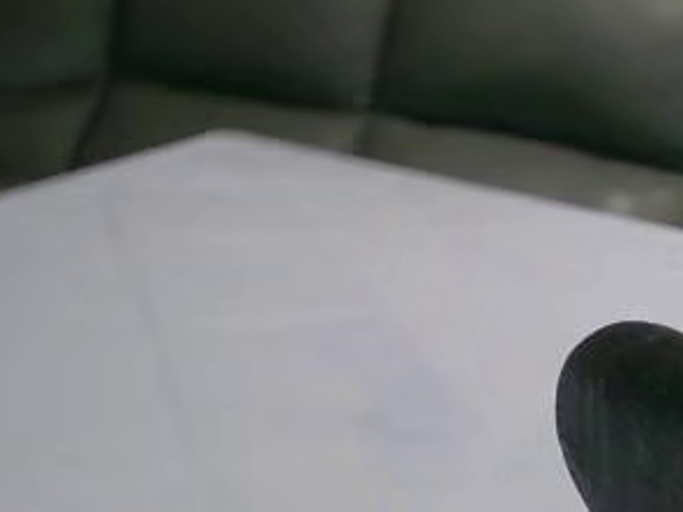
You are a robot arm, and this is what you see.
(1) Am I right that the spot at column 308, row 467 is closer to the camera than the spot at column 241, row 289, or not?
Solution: yes
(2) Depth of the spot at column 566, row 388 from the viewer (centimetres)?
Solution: 10.9 centimetres
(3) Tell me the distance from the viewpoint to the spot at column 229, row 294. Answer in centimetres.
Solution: 40.9 centimetres
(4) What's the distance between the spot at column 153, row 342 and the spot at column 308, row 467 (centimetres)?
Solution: 9.5 centimetres
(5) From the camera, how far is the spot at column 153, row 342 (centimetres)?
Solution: 34.8 centimetres
